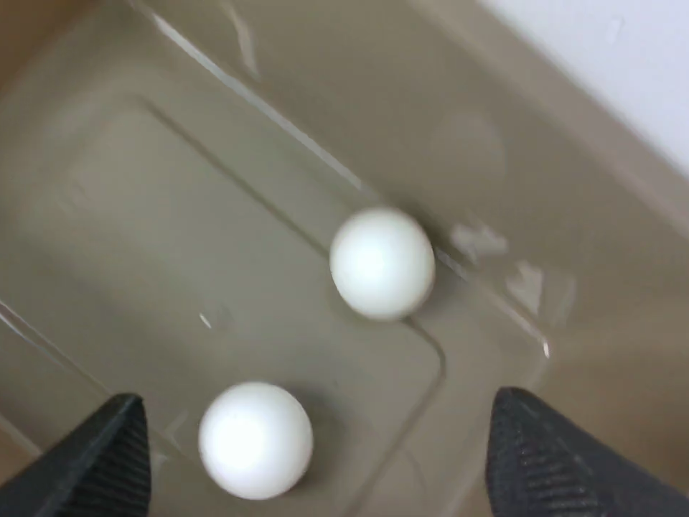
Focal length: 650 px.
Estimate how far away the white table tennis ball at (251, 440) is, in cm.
23.0
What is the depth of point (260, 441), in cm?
22.0
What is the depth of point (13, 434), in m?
0.250
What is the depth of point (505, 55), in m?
0.197
